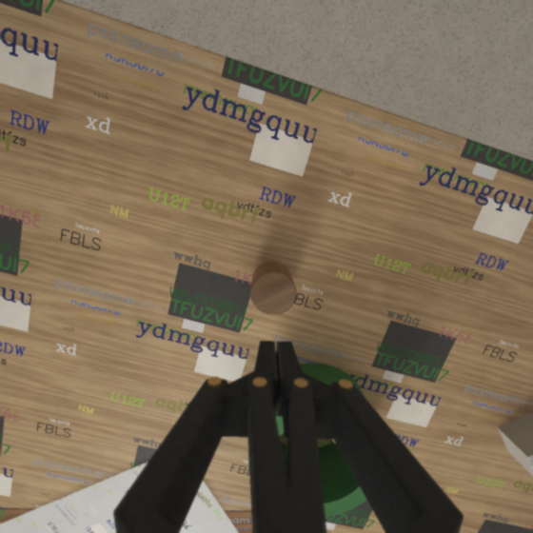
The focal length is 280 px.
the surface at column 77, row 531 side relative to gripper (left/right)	left
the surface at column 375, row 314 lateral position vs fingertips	right 8.6cm
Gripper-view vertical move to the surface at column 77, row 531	down
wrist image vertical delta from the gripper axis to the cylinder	up 0.9cm
